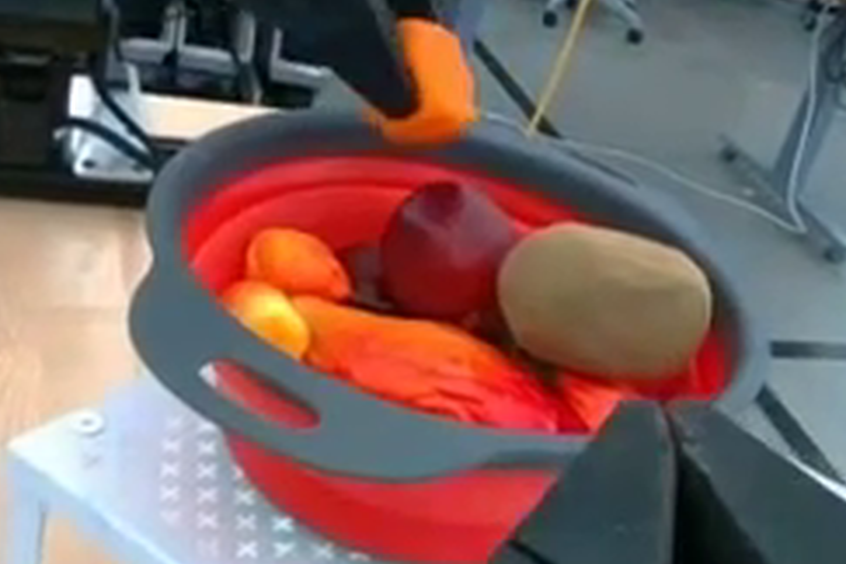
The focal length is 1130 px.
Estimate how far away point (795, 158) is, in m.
3.436
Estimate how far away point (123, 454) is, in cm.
35.2
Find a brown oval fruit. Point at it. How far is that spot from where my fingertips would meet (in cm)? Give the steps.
Where the fingertips would meet: at (658, 449), depth ≈ 10.9 cm
Brown oval fruit: at (600, 294), depth ≈ 35.4 cm
Forward = object depth - fingertip depth = 35.4 - 10.9 = 24.5 cm
Right of the fingertips ≈ 0.6 cm
Down from the fingertips ≈ -0.7 cm
Straight-line distance = √(forward² + right² + down²) = √(24.5² + 0.6² + (-0.7)²) = 24.5 cm
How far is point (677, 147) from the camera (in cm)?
376.5
